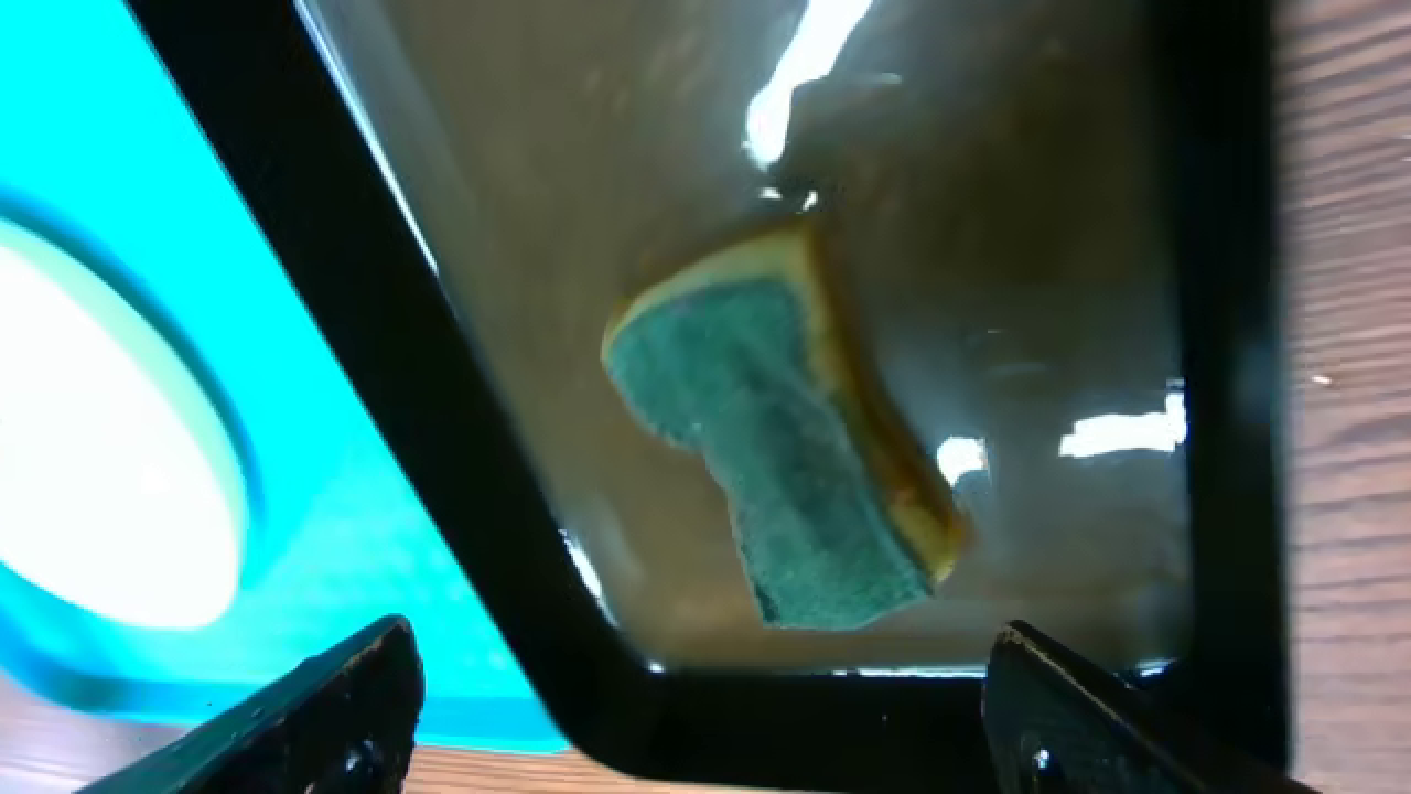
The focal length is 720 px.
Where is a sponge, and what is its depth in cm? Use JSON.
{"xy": [733, 362], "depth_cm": 17.6}
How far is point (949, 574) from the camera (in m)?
0.190
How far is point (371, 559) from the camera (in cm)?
27.7
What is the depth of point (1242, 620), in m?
0.165
